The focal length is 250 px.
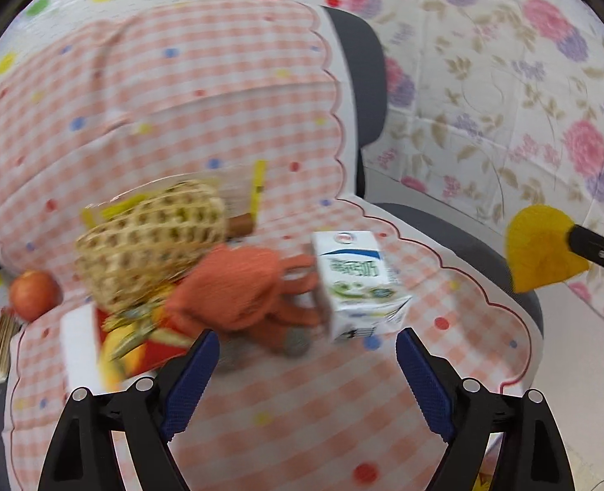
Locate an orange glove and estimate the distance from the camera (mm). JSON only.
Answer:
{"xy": [242, 289], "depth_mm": 171}

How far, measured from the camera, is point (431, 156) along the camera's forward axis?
1.705 feet

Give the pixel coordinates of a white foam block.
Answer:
(79, 355)

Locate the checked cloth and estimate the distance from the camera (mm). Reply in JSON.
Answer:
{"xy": [288, 417], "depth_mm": 137}

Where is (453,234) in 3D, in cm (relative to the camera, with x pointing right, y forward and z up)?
(21.4, 31.7, 1.9)

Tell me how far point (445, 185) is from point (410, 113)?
193mm

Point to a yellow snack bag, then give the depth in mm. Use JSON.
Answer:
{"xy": [250, 194], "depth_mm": 320}

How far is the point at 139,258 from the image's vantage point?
0.156 meters

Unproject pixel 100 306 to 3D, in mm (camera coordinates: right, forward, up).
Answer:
(-160, 150, -44)

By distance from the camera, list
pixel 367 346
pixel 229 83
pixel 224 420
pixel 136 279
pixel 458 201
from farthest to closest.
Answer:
pixel 458 201 > pixel 229 83 > pixel 367 346 > pixel 136 279 > pixel 224 420

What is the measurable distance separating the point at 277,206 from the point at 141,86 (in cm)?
25.6

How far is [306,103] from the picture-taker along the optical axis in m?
0.313

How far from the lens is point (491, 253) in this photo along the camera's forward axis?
0.920 ft

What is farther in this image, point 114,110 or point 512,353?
point 114,110

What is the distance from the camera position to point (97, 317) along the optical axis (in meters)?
0.153

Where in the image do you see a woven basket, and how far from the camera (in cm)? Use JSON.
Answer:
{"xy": [151, 244], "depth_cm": 16.7}

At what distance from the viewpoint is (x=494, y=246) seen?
0.461 meters

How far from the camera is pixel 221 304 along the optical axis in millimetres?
162

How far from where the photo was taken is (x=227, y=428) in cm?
12.5

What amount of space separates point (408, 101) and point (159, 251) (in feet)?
1.972

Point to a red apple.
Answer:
[34,295]

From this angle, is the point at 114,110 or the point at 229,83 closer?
the point at 114,110

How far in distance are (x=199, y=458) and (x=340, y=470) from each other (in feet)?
0.283
